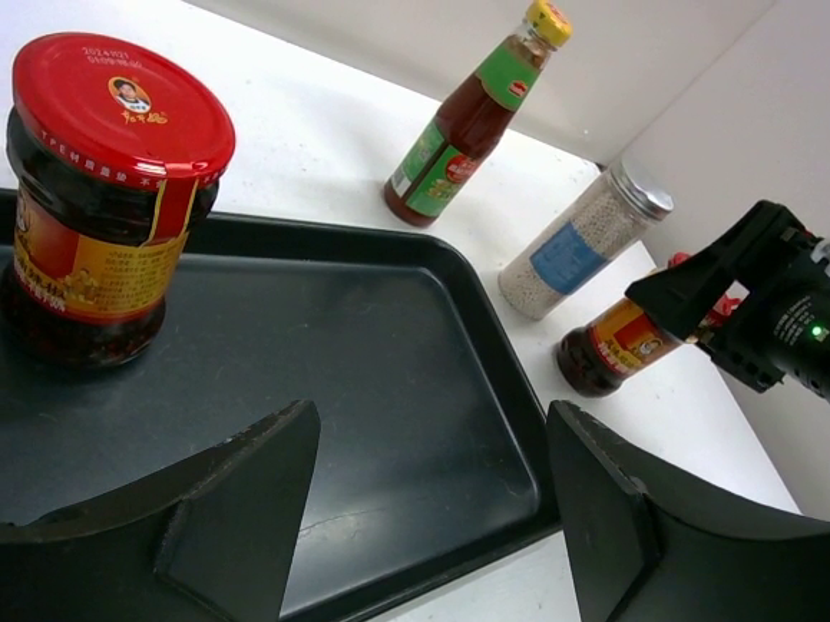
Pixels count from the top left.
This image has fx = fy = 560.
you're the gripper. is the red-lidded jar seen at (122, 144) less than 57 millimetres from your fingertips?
Nope
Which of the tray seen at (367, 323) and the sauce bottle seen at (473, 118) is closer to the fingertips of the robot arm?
Of the tray and the sauce bottle seen at (473, 118), the one with less distance to the fingertips is the tray.
